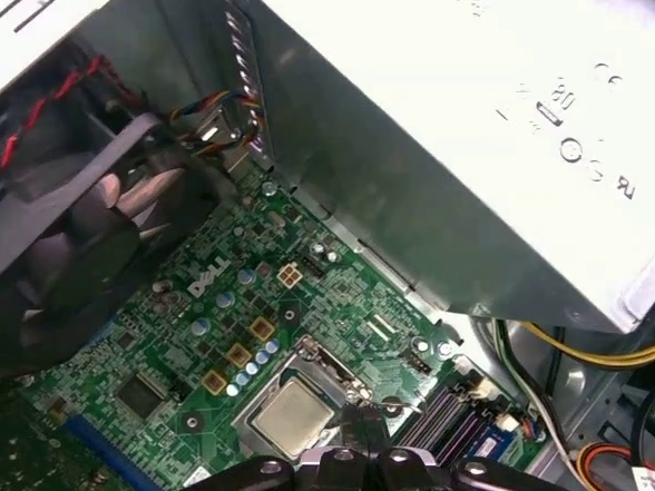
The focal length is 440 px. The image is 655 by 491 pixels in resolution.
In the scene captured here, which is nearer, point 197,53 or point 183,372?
point 197,53

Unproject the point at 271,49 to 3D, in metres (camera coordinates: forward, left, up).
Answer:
(0.130, 0.016, 0.058)

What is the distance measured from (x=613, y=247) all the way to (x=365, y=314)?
0.150 metres

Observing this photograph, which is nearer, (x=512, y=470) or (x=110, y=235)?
(x=512, y=470)

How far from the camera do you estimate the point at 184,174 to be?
15.8 centimetres

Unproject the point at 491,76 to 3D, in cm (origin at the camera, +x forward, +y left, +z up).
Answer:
(11.1, -4.2, 4.3)

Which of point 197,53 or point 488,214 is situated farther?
point 197,53

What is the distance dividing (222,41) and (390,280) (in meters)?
0.153

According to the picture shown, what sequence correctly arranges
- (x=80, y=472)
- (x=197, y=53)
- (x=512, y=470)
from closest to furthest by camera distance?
(x=512, y=470)
(x=197, y=53)
(x=80, y=472)

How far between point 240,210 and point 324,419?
12.2 centimetres

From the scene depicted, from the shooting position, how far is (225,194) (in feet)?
0.784

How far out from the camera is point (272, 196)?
0.249m

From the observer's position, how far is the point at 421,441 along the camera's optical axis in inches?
9.34

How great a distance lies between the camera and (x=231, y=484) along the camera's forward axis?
0.092 metres

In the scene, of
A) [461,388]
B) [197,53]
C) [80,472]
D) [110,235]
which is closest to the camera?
[110,235]

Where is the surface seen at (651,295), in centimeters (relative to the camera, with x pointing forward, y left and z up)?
(10.8, -8.2, -1.3)

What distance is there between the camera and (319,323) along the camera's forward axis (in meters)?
0.243

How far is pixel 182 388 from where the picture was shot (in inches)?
9.17

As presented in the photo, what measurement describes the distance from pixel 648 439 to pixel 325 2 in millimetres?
295

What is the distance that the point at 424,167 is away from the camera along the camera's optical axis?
0.117 meters

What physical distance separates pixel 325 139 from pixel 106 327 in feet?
0.527

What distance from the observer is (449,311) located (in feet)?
0.765

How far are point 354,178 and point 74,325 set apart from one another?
4.88 inches
